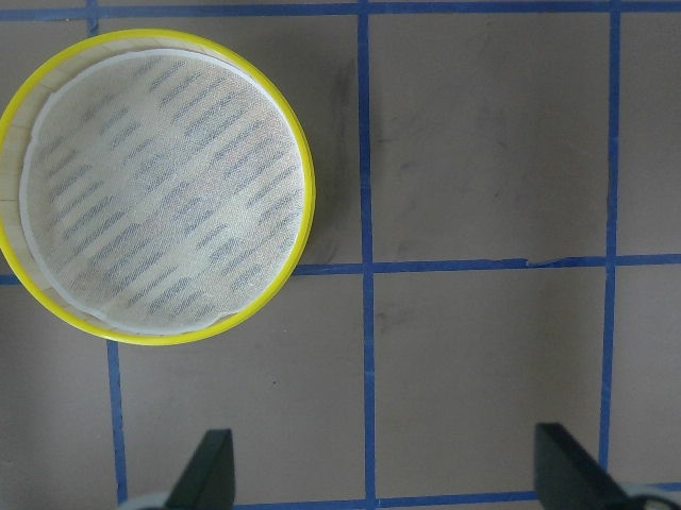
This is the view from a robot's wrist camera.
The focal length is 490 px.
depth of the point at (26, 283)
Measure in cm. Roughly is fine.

34

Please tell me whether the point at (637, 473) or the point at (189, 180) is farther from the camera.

point at (637, 473)

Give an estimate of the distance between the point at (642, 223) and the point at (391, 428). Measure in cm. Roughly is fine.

32

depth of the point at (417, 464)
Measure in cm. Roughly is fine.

49

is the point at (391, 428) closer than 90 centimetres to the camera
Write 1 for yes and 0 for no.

1

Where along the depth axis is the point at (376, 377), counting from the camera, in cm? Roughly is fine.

48

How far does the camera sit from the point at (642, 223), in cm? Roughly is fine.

47

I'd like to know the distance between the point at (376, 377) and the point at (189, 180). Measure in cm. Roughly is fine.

25

